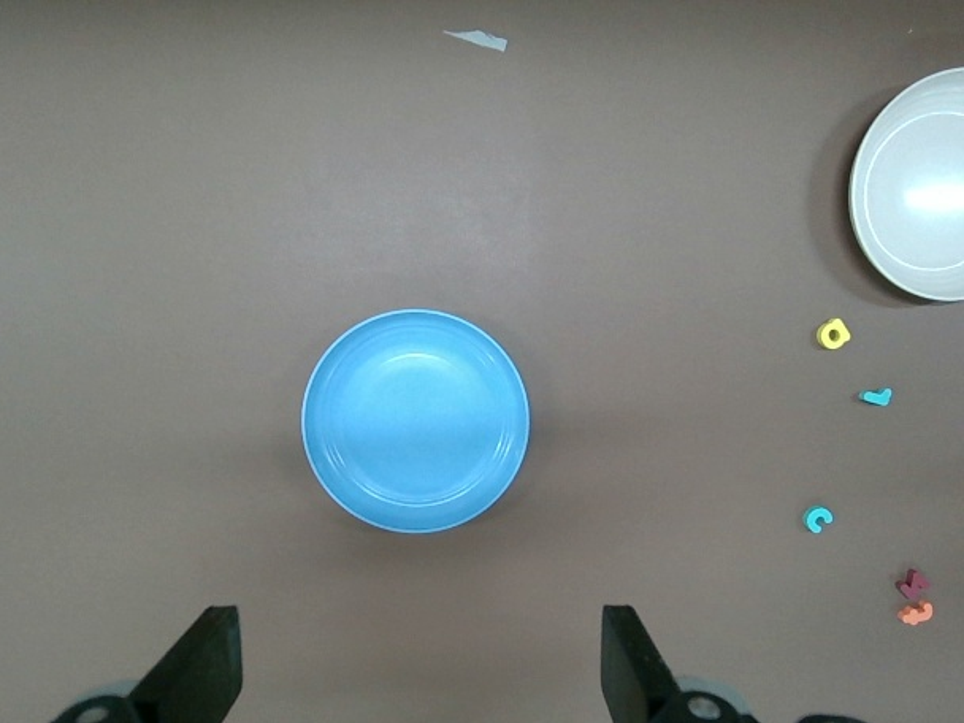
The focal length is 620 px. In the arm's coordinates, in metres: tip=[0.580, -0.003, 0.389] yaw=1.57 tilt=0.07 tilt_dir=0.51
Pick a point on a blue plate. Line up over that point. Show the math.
Blue plate: pixel (416, 416)
Spot straight below the gripper: (435, 393)
Offset right in the image: about -0.018 m
Offset up in the image: about -0.020 m
Image right, in the arm's axes = (cos(yaw), sin(yaw)) = (cos(1.57), sin(1.57)) = (0.001, 1.000)
Image up, in the arm's axes = (-sin(yaw), cos(yaw)) = (-1.000, 0.001)
Move = offset right * image right + offset up * image up = -0.018 * (0.001, 1.000) + (-0.020) * (-1.000, 0.001) = (0.020, -0.018) m
Target = tip + move = (0.580, -0.003) + (0.020, -0.018) = (0.600, -0.021) m
Distance to move = sqrt(0.020^2 + (-0.018)^2) = 0.027 m
Lined up before moving (within 0.02 m)? 0.027 >= 0.02, so no
